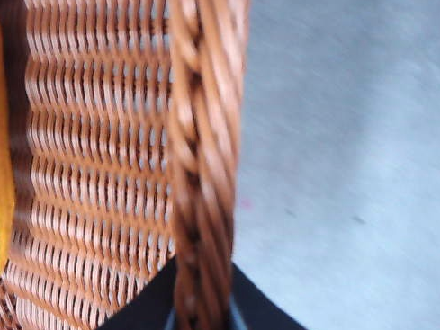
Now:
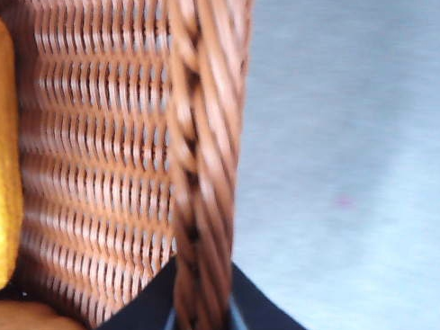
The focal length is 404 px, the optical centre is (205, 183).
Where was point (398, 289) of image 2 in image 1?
[310, 276]
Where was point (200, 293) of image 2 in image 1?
on the gripper
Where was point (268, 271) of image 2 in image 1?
hidden
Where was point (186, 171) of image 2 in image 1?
moved
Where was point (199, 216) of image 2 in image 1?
moved
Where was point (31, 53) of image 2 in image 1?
moved
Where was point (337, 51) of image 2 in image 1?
hidden
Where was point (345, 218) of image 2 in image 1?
[246, 217]
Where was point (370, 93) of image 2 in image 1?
[244, 96]
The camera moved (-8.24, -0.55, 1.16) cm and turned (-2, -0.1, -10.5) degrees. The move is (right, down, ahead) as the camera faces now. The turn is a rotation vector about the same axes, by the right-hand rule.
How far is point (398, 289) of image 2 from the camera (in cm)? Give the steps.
Same point in image 1: (310, 276)
Lens distortion: small
Corrected for the turn = (310, 276) rotated by (2, 0.1, 10.5) degrees = (293, 279)
Parallax in x = 293 - 398 = -105 px
Pixels from centre = 293 - 205 = 88 px
Depth = (focal length · move right - pixels from centre · move ahead) / parallax = (404 · (-8.24) - 88 · 1.16) / (-105) = (-3328.96 - 102.08) / (-105) = -3431.04 / (-105) = 32.7 cm
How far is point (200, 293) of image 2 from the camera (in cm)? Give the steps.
Same point in image 1: it moves with the camera, so can't triangulate
Depth ≈ 9.5 cm
